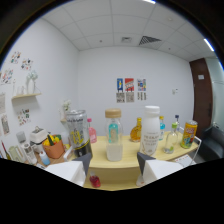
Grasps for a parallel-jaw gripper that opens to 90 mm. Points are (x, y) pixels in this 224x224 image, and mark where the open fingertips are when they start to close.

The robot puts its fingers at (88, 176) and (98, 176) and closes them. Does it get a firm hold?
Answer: Yes

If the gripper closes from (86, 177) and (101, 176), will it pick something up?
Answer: Yes

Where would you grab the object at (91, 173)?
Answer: [[87, 178], [99, 175]]

